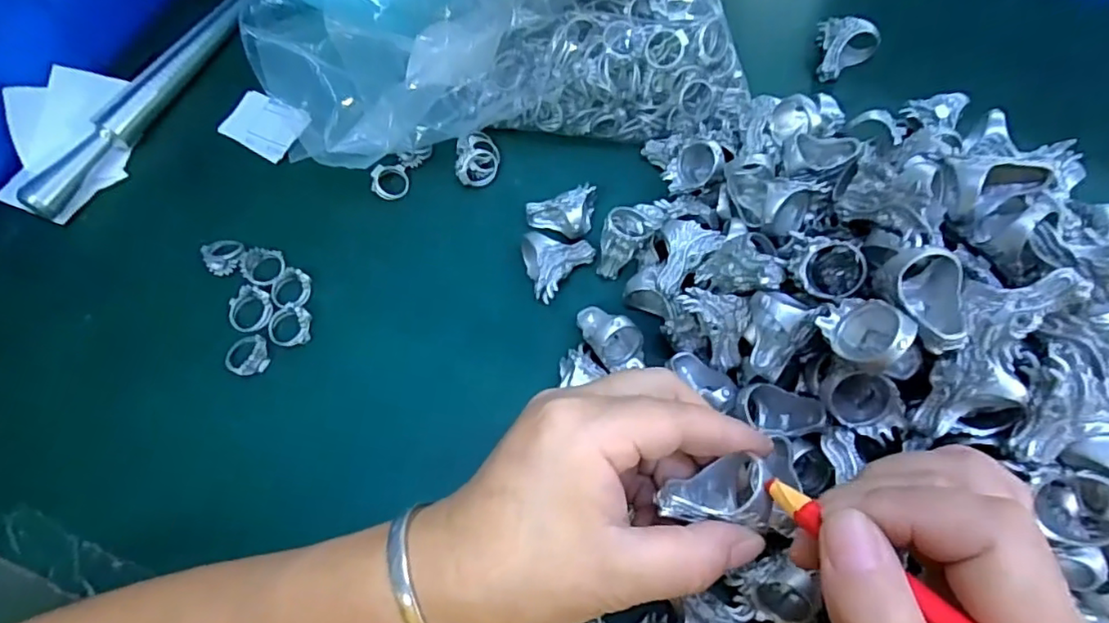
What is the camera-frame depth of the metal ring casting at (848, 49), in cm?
36.8
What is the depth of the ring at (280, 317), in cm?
31.1
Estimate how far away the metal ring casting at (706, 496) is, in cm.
20.6
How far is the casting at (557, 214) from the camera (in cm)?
32.9
